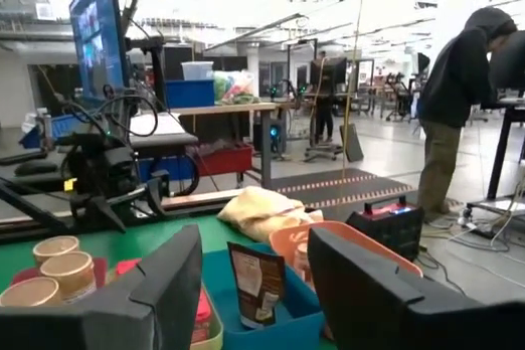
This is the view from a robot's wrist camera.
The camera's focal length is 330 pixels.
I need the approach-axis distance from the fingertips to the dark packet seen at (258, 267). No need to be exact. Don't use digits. Twenty-six centimetres
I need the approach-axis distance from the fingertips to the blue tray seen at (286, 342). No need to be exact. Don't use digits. Eighteen centimetres
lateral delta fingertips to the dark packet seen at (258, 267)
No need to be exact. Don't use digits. Right by three centimetres
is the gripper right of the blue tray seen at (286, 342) No
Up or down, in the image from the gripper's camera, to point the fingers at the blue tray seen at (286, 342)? Down
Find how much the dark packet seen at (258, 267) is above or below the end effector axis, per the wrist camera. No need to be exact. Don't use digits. Down by nineteen centimetres
